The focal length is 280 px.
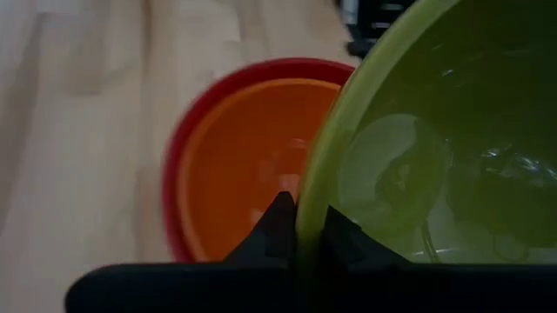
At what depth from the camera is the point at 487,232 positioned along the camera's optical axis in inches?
5.58

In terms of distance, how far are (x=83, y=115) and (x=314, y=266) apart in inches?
13.84

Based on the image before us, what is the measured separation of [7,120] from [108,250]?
193mm

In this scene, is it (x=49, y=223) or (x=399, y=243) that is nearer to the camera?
(x=399, y=243)

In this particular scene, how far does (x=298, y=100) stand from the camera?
0.277m

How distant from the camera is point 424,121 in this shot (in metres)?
0.131

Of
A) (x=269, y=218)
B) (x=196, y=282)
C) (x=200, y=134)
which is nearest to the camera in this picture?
(x=196, y=282)

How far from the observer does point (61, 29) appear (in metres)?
0.383

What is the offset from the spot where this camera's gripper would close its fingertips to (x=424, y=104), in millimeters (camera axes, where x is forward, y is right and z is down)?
(18, 55, -44)

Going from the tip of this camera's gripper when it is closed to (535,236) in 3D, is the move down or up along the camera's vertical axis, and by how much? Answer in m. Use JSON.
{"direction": "down", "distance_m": 0.020}

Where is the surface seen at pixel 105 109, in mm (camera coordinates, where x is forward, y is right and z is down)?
(333, -209, -59)

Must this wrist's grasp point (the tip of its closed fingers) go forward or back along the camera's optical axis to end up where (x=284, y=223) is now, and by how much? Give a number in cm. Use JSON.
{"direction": "back", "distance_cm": 3.1}

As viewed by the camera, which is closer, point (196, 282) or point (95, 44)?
point (196, 282)

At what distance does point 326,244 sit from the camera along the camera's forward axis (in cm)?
7.2

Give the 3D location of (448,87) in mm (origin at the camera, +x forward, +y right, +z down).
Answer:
(125, 75, -32)

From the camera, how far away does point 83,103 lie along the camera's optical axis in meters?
0.333

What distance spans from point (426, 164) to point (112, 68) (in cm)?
39.0

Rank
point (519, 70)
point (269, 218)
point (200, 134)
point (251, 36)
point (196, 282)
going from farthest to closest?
point (251, 36) > point (200, 134) > point (519, 70) > point (269, 218) > point (196, 282)

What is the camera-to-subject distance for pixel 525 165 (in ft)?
0.452

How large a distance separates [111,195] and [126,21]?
0.278 meters

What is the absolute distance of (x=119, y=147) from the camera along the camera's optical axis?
0.314 m

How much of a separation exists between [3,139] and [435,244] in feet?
1.330

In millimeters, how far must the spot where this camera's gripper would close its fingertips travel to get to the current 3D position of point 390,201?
48

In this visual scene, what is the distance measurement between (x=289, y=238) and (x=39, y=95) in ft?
1.300

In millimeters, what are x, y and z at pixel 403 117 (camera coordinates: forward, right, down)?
(128, 56, -19)

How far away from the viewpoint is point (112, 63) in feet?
1.215

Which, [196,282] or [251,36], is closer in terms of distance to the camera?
[196,282]
